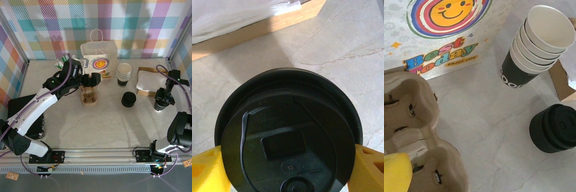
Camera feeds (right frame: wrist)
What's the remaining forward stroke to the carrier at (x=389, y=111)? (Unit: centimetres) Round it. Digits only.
20
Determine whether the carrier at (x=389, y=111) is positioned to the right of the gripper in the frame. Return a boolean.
false
